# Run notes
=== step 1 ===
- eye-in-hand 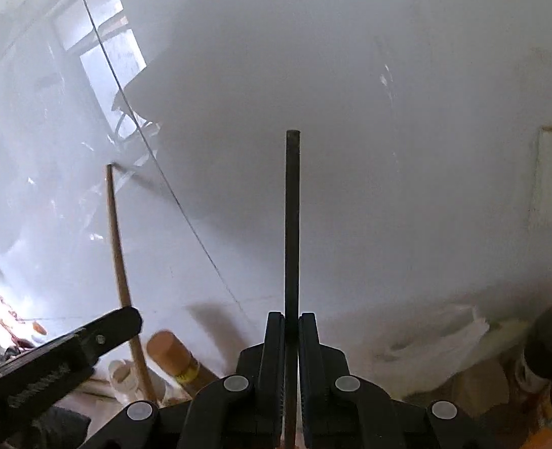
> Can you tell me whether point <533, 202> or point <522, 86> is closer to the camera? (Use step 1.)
point <522, 86>
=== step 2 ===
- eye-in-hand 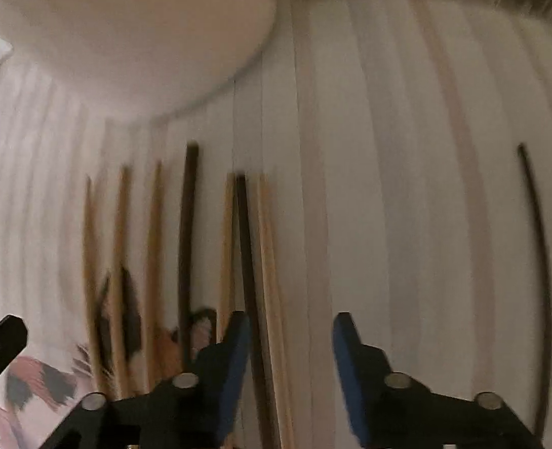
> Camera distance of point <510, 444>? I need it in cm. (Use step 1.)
16.7 cm
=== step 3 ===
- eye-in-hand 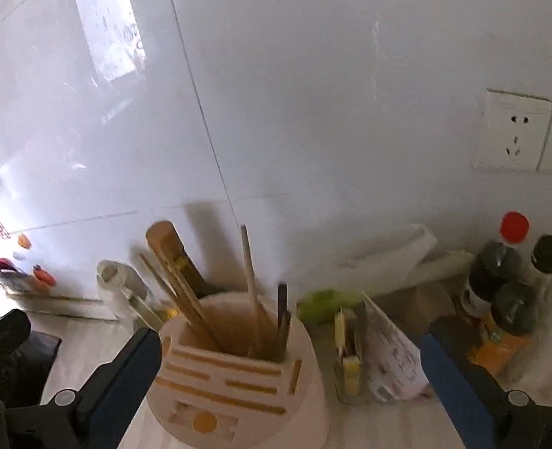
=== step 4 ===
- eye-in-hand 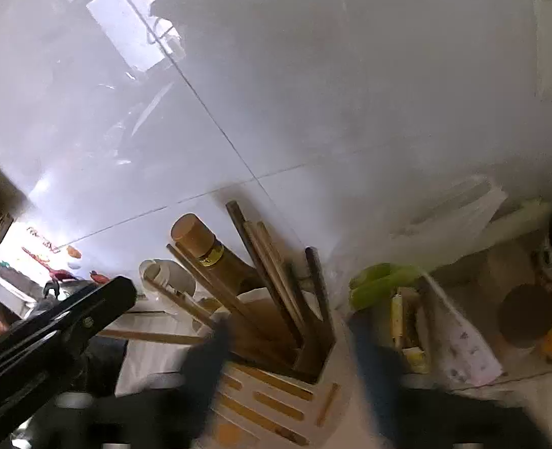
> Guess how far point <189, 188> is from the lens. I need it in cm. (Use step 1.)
21.3 cm
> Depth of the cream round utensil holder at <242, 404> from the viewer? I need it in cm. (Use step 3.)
19.9 cm
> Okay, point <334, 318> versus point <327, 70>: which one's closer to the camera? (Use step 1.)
point <327, 70>
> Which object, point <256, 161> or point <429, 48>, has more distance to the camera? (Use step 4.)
point <256, 161>
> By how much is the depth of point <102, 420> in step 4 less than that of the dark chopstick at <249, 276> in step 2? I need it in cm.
8.8 cm
